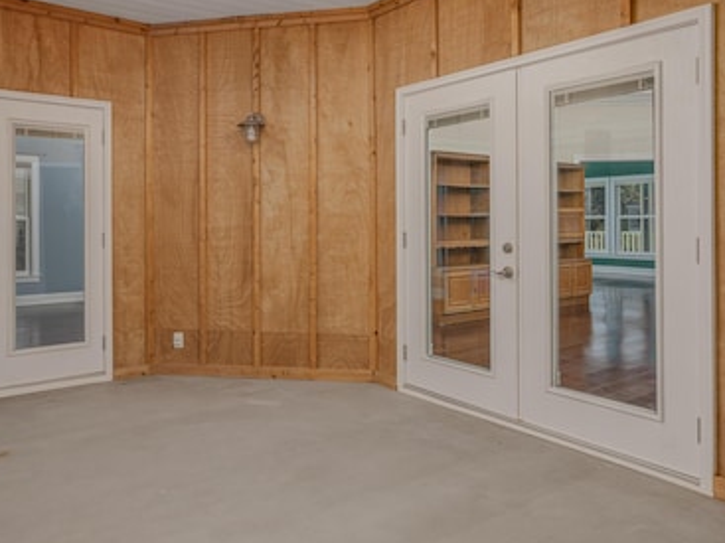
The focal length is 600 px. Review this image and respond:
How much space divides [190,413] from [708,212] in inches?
128

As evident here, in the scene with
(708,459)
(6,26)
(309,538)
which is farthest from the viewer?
(6,26)

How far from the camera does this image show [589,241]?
3554mm

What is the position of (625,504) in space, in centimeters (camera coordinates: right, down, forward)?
(117, 103, 294)

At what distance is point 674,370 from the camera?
124 inches

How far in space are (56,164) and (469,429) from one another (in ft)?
11.9

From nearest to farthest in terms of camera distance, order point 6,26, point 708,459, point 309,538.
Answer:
point 309,538, point 708,459, point 6,26

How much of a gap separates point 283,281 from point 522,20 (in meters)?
2.69

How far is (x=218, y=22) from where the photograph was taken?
4885 mm

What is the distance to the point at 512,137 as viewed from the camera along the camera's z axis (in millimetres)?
3801

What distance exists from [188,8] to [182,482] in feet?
11.7

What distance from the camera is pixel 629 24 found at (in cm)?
316

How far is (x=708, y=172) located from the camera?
9.63ft

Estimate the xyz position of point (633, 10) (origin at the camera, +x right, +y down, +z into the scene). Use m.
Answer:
(1.41, -1.37, 3.15)

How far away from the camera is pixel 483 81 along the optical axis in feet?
12.9

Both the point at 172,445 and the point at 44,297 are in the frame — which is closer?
the point at 172,445

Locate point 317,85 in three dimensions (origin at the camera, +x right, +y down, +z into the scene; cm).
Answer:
(-38, -155, 486)

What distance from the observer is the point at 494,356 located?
405cm

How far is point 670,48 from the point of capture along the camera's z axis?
3.03m

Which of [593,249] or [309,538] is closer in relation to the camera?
[309,538]

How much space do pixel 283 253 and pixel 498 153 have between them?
6.55ft

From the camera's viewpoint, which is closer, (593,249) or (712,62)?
(712,62)

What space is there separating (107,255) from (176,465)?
2.27 m
